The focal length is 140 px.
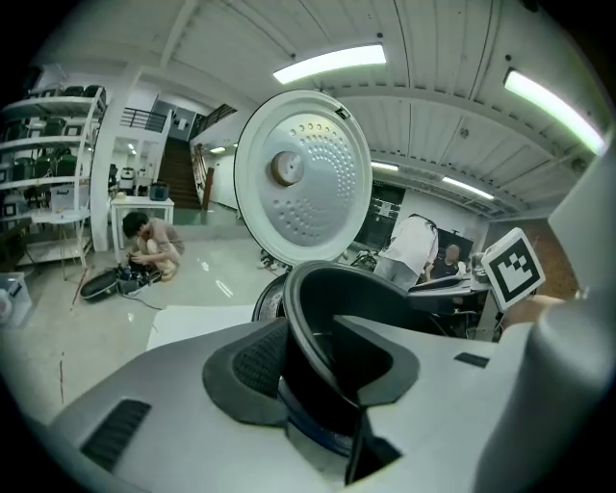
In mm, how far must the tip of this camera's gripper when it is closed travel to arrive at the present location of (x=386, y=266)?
1394

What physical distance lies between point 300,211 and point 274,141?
0.10m

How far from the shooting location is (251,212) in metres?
0.15

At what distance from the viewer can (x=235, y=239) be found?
9.549 feet

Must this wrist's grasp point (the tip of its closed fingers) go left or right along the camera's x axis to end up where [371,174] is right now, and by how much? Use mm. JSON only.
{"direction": "right", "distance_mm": 122}

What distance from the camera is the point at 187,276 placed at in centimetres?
138.4

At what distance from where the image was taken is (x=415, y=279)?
122.8cm

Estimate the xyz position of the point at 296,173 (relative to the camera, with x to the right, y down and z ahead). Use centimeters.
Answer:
(-1.5, -9.2, 17.4)

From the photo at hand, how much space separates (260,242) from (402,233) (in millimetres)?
1487

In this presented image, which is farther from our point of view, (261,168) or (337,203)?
(337,203)

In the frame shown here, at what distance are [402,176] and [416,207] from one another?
103.8 cm

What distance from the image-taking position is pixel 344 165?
234mm

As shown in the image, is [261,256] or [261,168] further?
[261,256]

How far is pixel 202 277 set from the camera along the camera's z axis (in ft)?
4.87

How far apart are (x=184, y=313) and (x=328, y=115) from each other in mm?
512

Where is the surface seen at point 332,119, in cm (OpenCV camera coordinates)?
(3.7, -19.6, 18.3)

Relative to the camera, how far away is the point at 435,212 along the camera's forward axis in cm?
346.6

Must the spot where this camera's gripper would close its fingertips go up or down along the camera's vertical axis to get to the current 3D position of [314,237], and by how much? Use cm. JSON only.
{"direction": "up", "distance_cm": 6.8}

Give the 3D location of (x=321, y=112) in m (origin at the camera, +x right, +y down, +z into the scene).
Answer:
(0.019, -0.194, 0.167)

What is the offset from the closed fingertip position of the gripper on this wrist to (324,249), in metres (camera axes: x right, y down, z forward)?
(0.021, -0.046, 0.150)

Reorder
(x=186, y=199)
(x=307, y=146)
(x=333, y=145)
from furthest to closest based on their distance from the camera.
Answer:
(x=186, y=199), (x=333, y=145), (x=307, y=146)

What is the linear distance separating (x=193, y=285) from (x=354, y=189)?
1778 millimetres

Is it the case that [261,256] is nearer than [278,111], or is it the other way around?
[278,111]

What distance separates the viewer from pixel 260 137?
0.428ft

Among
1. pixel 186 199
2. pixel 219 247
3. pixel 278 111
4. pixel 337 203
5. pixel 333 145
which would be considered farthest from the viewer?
pixel 186 199

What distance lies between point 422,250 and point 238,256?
248.7 centimetres

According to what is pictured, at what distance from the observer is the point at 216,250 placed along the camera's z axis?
2.21 m
